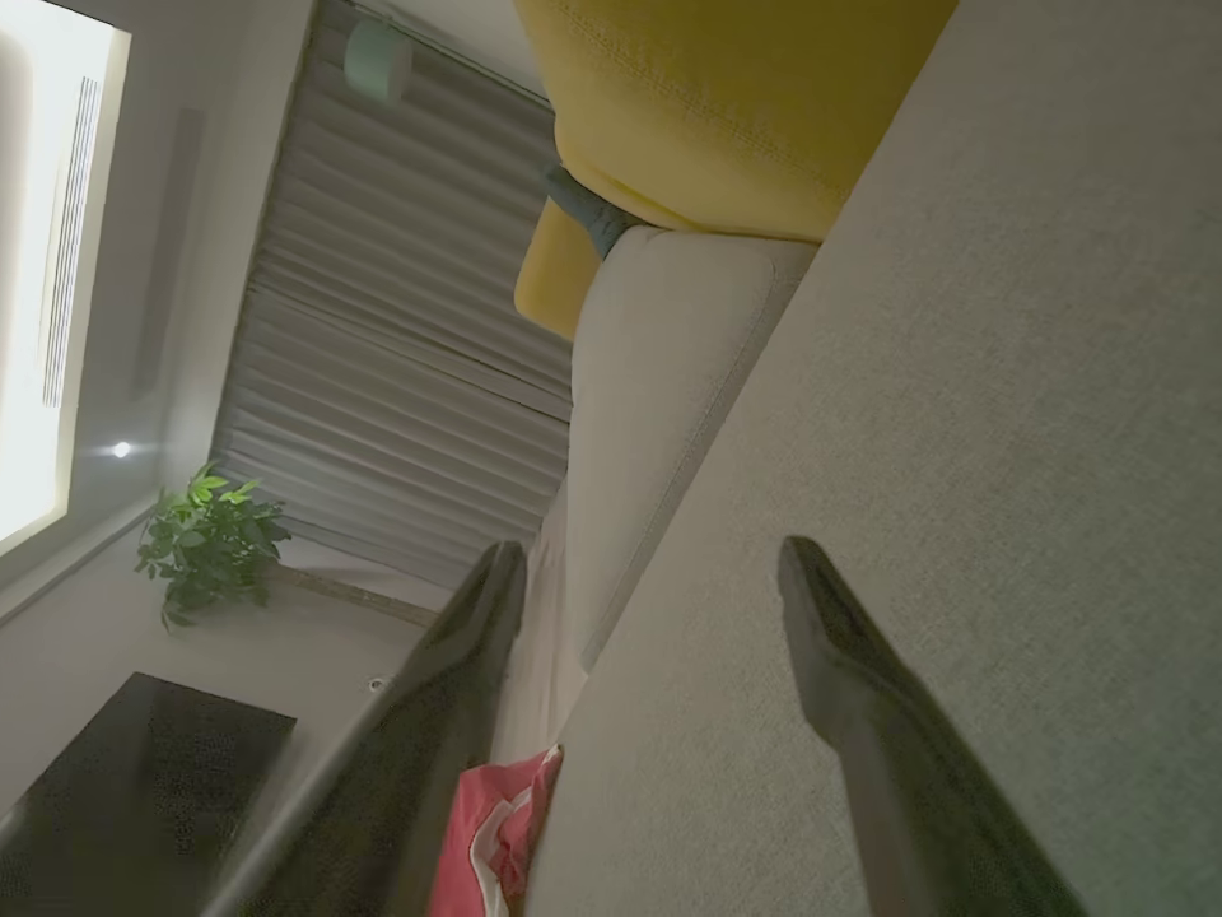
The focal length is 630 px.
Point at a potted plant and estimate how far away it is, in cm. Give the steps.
Pixel: (210, 536)
Edge pixels: (151, 577), (280, 512)
Span in the image = sqrt((280 - 151)^2 + (577 - 512)^2) = 144 px
Real span ≈ 70.7 cm
Depth = focal length * real span / span in the image = 630 * 70.7 / 144 = 309.3 cm
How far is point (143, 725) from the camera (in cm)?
254.2
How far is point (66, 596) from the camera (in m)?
3.04
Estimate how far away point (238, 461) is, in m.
3.95
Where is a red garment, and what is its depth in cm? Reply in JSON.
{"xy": [504, 791], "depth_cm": 52.1}
